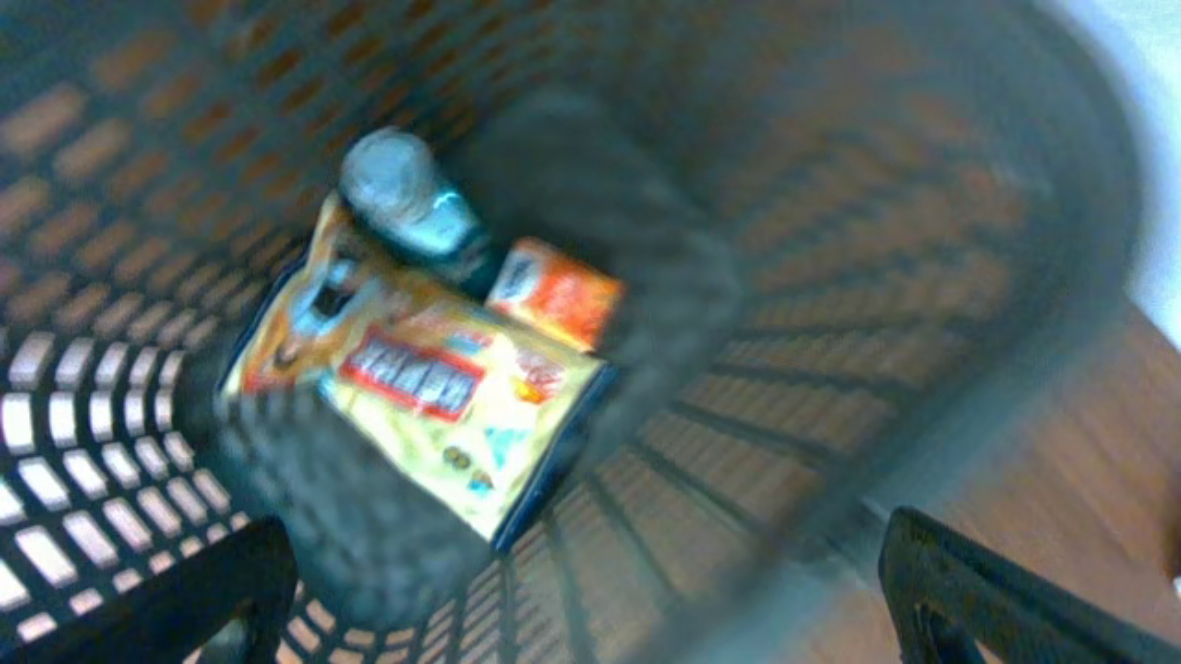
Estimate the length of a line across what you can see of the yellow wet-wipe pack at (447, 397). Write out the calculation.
Physical size ≈ 20.0 cm
Opposite edges: (274, 293), (555, 463)
Apparent size = √((555 − 274)² + (463 − 293)²) = 328 px
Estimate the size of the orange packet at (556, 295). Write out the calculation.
Physical size ≈ 7.6 cm
Opposite edges: (501, 268), (607, 321)
Apparent size = √((607 − 501)² + (321 − 268)²) = 119 px
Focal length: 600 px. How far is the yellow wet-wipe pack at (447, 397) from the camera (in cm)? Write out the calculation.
Depth = focal length × physical size / apparent size = 600 × 20.0 / 328 = 36.6 cm
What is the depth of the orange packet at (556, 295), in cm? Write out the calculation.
Depth = focal length × physical size / apparent size = 600 × 7.6 / 119 = 38.3 cm
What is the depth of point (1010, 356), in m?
0.183
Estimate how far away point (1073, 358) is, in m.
0.178
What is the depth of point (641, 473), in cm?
32.9
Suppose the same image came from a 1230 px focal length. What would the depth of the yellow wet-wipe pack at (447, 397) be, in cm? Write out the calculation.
Depth = focal length × physical size / apparent size = 1230 × 20.0 / 328 = 75.0 cm
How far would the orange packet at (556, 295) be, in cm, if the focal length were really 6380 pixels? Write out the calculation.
Depth = focal length × physical size / apparent size = 6380 × 7.6 / 119 = 407.5 cm
